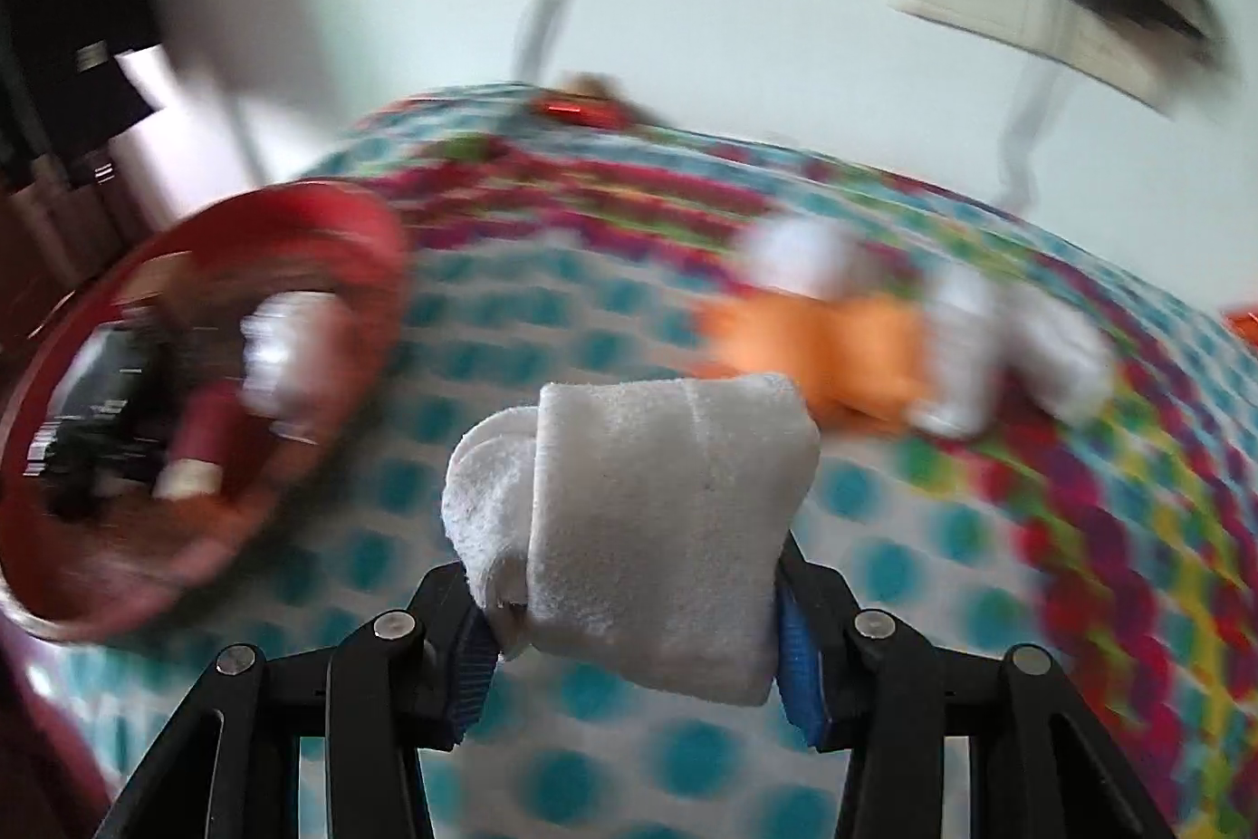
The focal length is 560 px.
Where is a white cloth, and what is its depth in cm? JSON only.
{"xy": [616, 523], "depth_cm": 8.9}
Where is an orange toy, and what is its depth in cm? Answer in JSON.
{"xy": [852, 355], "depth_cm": 18.1}
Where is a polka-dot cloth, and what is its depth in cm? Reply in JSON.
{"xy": [596, 805], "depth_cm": 12.5}
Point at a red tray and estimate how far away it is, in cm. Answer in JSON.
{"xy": [340, 228], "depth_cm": 32.2}
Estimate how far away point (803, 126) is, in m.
0.343
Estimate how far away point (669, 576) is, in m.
0.088
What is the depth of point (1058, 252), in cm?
27.2
